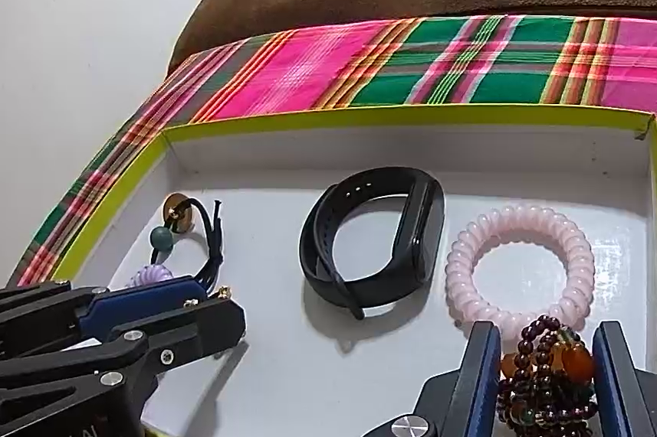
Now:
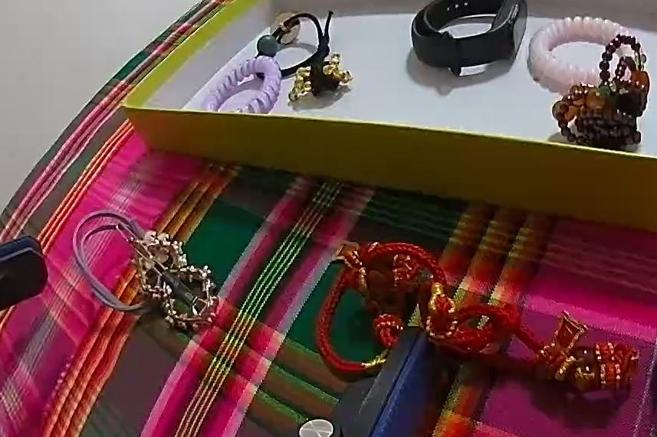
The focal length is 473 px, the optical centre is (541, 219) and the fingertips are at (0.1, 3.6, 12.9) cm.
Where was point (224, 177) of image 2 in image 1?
out of view
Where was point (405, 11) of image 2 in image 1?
[307, 185]
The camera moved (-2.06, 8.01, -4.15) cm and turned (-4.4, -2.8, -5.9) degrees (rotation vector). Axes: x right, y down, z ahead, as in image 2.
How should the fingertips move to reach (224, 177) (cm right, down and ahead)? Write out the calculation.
In image 1: out of view, so can't triangulate
Depth ~ 17.7 cm
Right of the camera ~ -14.3 cm
Down from the camera ~ -1.9 cm
From the fingertips = (right, down, depth) - fingertips = (-14.3, -1.9, 17.7) - (0.1, 3.6, 12.9) = (-14.4, -5.5, 4.8) cm
If I closed now, would that point be between the fingertips? no
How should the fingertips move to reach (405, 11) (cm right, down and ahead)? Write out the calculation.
In image 1: (307, 185)
Lens distortion: too large to triangulate
Depth ~ 25.1 cm
Right of the camera ~ -8.0 cm
Down from the camera ~ -12.3 cm
From the fingertips = (right, down, depth) - fingertips = (-8.0, -12.3, 25.1) - (0.1, 3.6, 12.9) = (-8.1, -15.9, 12.2) cm
If I closed now, would that point be between the fingertips? no
